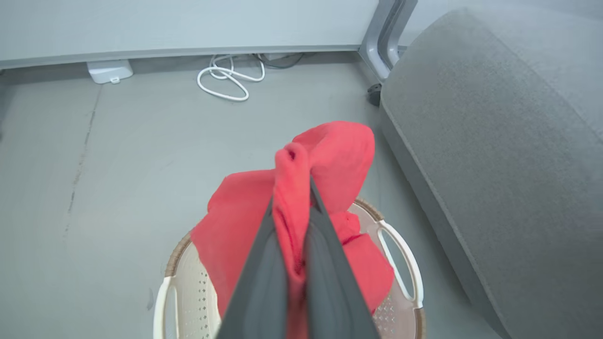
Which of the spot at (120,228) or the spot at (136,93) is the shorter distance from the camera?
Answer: spot at (120,228)
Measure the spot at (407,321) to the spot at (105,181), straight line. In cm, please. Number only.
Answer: 57
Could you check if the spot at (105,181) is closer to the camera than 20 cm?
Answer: No
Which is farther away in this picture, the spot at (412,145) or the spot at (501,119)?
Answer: spot at (412,145)
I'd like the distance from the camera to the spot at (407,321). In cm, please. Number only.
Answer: 28
